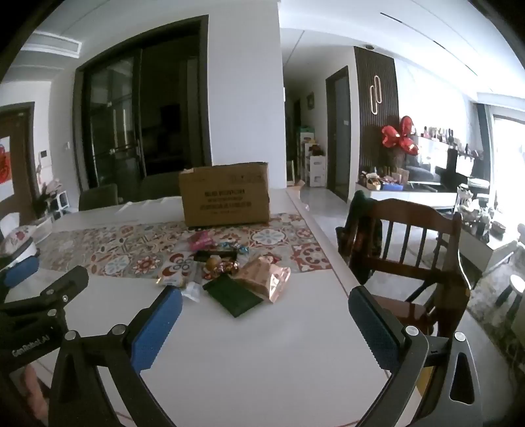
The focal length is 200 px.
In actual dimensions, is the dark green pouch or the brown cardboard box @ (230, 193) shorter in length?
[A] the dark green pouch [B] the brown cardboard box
[A] the dark green pouch
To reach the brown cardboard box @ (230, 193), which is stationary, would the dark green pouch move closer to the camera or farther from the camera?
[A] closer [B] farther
[B] farther
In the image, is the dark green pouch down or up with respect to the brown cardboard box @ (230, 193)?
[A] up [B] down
[B] down
